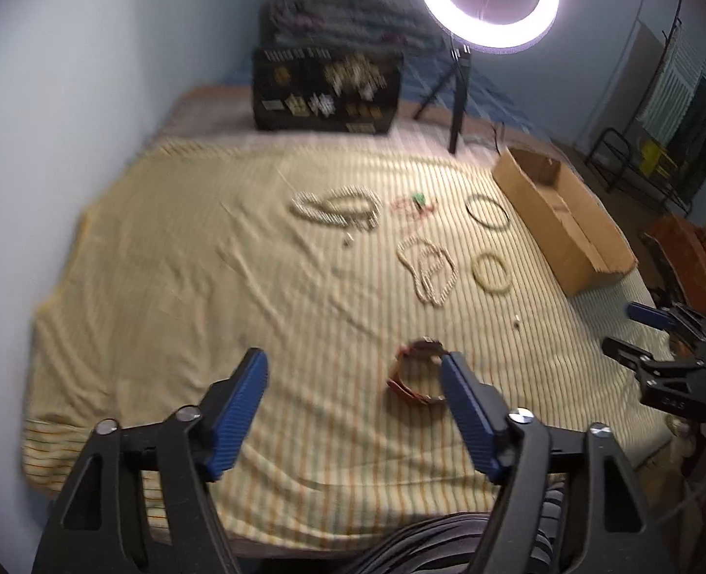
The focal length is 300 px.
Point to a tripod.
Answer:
(486, 8)

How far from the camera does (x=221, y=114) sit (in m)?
0.451

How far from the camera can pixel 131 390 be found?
0.198 metres

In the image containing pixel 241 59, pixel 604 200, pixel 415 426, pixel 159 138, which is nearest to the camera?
pixel 415 426

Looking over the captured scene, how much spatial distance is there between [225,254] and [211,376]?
0.125 meters

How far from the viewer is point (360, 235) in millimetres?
332

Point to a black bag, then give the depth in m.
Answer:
(328, 91), 0.396 m

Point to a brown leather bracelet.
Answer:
(415, 374)

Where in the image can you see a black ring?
[487, 212]

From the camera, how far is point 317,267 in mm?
296

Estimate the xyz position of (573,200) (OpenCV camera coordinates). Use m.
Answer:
(0.412, -0.158, 0.434)

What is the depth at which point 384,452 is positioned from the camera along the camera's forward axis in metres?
0.214

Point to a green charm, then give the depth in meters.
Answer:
(416, 200), 0.377 meters

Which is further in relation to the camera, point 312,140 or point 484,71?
point 484,71

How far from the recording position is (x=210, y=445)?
65 mm

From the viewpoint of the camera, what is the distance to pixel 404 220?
35.7 cm

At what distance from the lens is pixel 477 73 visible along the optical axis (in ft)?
3.549

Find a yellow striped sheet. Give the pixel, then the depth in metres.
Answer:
[165,310], 0.244 metres

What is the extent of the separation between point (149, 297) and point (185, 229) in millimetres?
90

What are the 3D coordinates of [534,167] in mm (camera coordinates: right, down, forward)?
(338, -219, 452)

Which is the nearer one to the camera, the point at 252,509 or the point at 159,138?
the point at 252,509

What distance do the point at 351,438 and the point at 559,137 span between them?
2447 mm

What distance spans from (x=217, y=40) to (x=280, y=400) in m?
0.829
